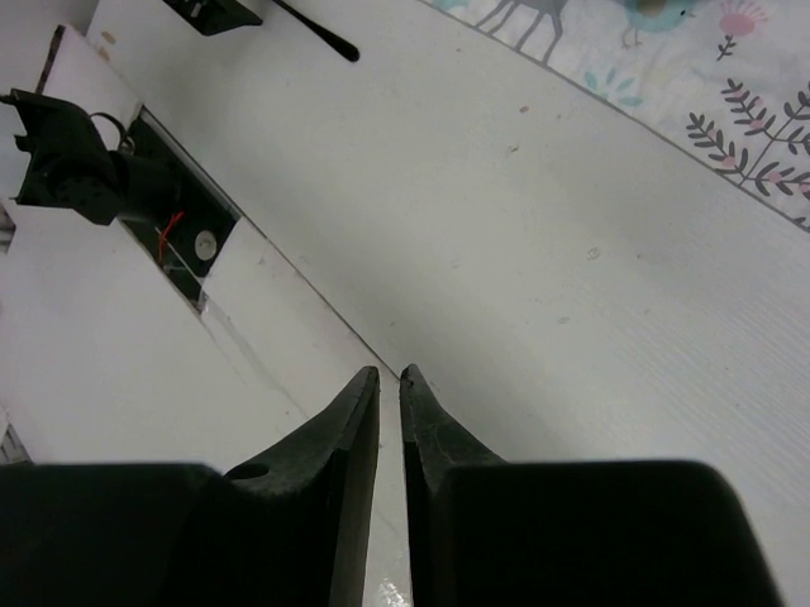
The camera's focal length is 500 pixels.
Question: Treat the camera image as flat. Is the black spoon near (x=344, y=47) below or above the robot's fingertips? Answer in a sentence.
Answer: The black spoon near (x=344, y=47) appears above the robot's fingertips in the camera image.

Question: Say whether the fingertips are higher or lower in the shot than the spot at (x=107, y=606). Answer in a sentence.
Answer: The fingertips are higher in the shot.

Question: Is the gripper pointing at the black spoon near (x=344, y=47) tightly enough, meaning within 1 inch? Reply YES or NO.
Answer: NO

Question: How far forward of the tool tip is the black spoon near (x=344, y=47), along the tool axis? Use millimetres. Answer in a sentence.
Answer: Counting only the direction the gripper points, the black spoon near (x=344, y=47) is ahead of the jaw tips by 342 millimetres.

